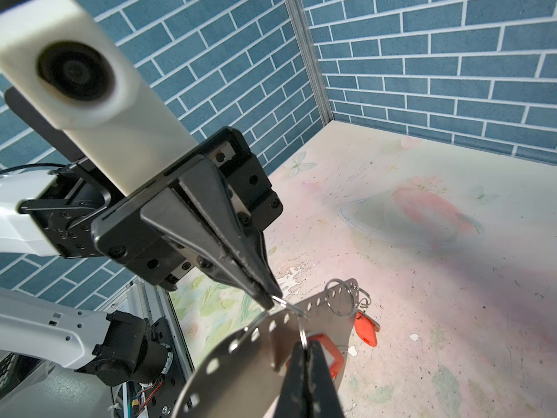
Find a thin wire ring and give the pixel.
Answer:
(290, 307)

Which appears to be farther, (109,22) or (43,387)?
(43,387)

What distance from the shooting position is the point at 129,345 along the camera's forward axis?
1.311 feet

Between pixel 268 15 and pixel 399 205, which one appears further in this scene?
pixel 268 15

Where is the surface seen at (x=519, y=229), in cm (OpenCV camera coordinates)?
(39.9, 3.0, 34.4)

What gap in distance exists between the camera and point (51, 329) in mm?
334

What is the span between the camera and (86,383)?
54.4cm

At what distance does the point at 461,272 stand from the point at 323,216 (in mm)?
289

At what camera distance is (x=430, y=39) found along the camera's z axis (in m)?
0.459

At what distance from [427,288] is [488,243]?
4.98 inches

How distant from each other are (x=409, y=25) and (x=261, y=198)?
0.545 metres

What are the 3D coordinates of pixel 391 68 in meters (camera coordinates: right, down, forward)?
(0.280, -0.323, 0.564)

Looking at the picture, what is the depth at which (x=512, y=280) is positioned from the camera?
30.6 centimetres

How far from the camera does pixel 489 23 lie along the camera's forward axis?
0.370 m

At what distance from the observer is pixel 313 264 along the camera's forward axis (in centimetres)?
47.8

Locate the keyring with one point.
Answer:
(304, 333)

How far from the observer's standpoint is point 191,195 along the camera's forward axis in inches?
4.80

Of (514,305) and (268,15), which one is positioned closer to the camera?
(514,305)

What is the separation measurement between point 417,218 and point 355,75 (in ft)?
1.453
